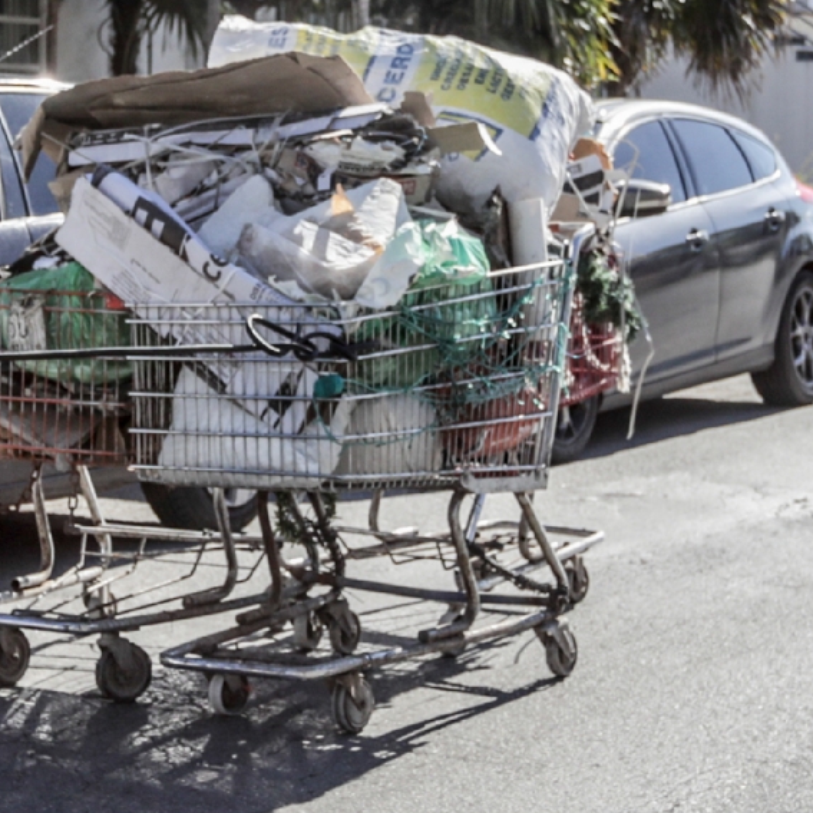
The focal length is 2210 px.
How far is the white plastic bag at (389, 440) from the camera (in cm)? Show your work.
Edge pixels: (341, 449), (442, 449)
Physical size ≈ 24.4 cm
Size in the image = 442 - 341 = 101 px
Distance = focal length * physical size / size in the image = 2210 * 24.4 / 101 = 533.9 cm
